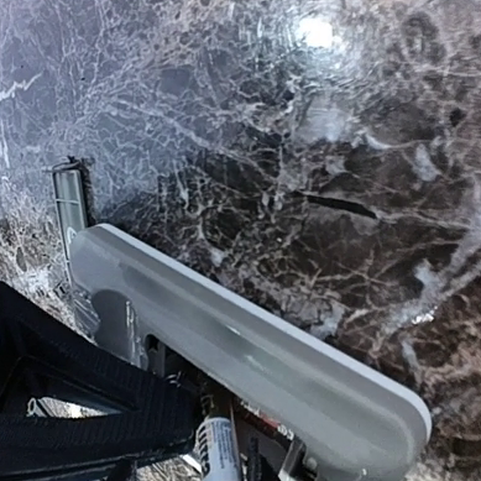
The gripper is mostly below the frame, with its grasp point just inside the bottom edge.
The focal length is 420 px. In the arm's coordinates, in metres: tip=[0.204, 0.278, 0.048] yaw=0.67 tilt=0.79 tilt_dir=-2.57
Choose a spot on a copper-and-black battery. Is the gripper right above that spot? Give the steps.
Copper-and-black battery: at (217, 440)
Going straight down, the gripper lands at: (210, 459)
Gap right in the picture ≈ 0.000 m
Gap up in the picture ≈ 0.005 m
Picture right, in the arm's axes = (cos(yaw), sin(yaw)) = (cos(0.67), sin(0.67)) = (0.784, 0.621)
Picture up, in the arm's axes = (-sin(yaw), cos(yaw)) = (-0.621, 0.784)
Move = gap right * picture right + gap up * picture up = 0.000 * (0.784, 0.621) + 0.005 * (-0.621, 0.784) = (-0.003, 0.004) m
Target = tip + move = (0.204, 0.278) + (-0.003, 0.004) = (0.201, 0.282) m
Distance to move = sqrt((-0.003)^2 + 0.004^2) = 0.005 m
Lined up (within 0.02 m)? 0.005 < 0.02, so yes
